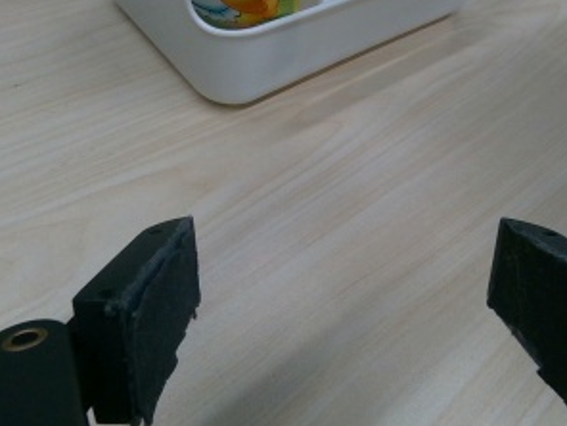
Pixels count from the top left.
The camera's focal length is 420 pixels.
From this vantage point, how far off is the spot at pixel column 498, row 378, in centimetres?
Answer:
15.9
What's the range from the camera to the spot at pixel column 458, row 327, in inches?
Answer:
6.7
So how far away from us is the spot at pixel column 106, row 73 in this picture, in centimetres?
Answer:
22.7
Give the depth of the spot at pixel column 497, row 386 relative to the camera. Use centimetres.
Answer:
15.7
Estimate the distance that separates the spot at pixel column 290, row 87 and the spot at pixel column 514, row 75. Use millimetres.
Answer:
151
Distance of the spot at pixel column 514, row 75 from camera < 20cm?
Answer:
no
